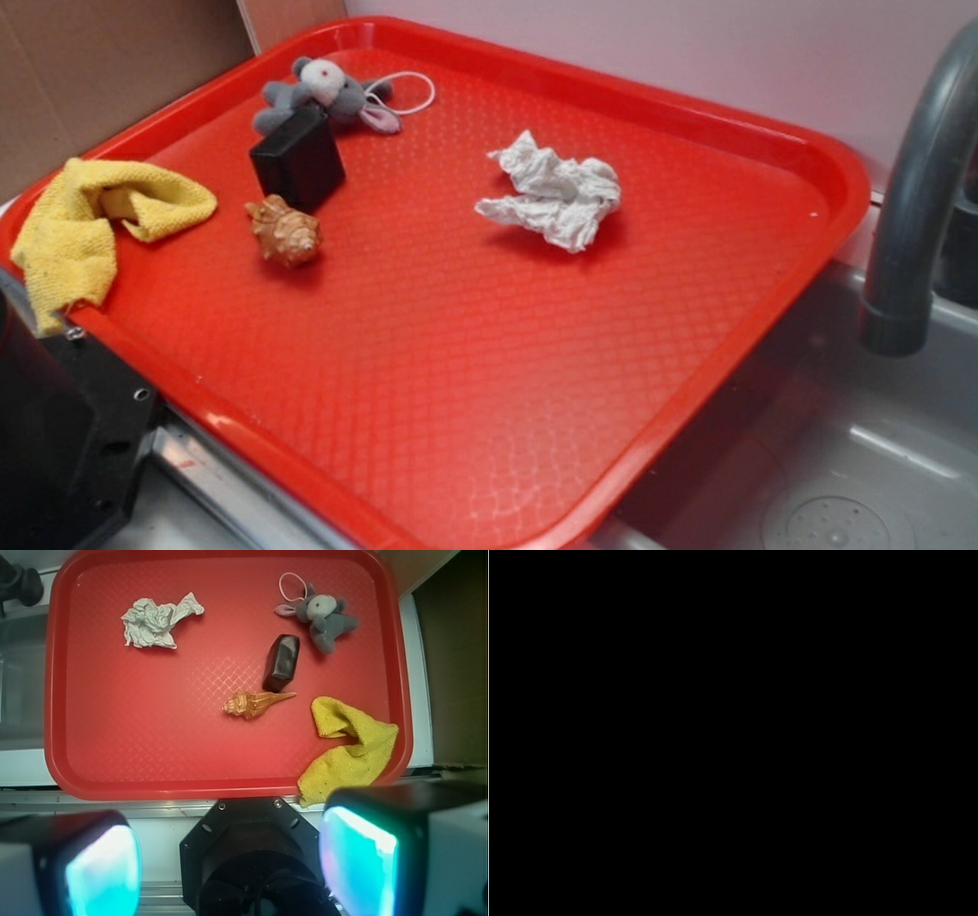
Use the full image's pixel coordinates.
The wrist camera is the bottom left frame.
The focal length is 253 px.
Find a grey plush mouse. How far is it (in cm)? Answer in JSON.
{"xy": [321, 614], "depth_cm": 26.1}
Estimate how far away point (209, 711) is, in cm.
28.1
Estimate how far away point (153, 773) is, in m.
0.275
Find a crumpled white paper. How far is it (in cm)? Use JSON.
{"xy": [156, 622], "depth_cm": 26.8}
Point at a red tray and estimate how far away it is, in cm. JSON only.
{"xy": [131, 748], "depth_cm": 27.7}
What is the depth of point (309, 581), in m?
0.291
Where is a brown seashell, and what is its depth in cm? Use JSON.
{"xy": [253, 702], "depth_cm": 26.3}
